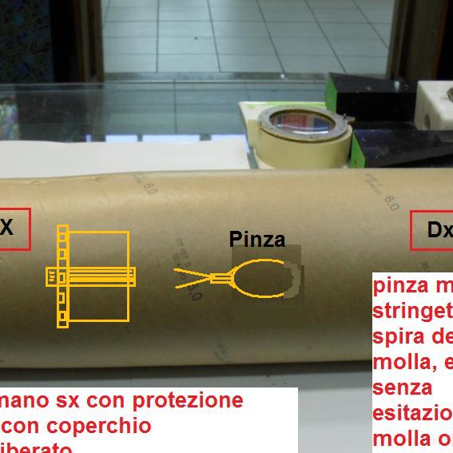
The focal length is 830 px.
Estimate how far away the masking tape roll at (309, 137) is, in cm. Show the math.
Edge pixels: (255, 137), (351, 137)
Actual span ~ 11.4 cm
Span in pixels = 351 - 255 = 96 px
Distance from the camera = focal length * actual span / span in pixels = 830 * 11.4 / 96 = 98.6 cm
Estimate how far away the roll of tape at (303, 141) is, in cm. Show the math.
Edge pixels: (256, 135), (352, 135)
Actual span ~ 11.5 cm
Span in pixels = 352 - 256 = 96 px
Distance from the camera = focal length * actual span / span in pixels = 830 * 11.5 / 96 = 99.4 cm
